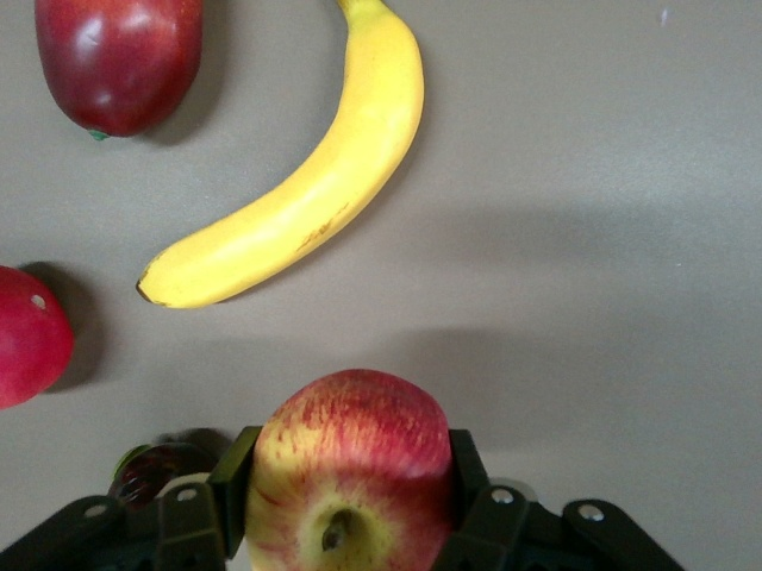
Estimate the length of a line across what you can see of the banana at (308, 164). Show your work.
Physical size ~ 16.3 cm
Endpoints: (209, 304), (408, 26)
Size in the image = sqrt((408 - 209)**2 + (304 - 26)**2) = 342 px
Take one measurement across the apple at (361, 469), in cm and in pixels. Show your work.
Physical size ~ 5.7 cm
Endpoints: (253, 469), (453, 469)
Size in the image = 453 - 253 = 200 px
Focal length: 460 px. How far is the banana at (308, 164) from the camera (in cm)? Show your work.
Depth = focal length * physical size / size in the image = 460 * 16.3 / 342 = 21.9 cm
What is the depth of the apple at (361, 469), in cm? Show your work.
Depth = focal length * physical size / size in the image = 460 * 5.7 / 200 = 13.1 cm
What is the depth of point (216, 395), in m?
0.26
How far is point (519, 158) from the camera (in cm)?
23.8
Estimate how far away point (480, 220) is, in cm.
24.3
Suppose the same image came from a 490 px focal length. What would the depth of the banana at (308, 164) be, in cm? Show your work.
Depth = focal length * physical size / size in the image = 490 * 16.3 / 342 = 23.4 cm
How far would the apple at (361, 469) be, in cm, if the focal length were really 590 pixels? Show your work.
Depth = focal length * physical size / size in the image = 590 * 5.7 / 200 = 16.8 cm
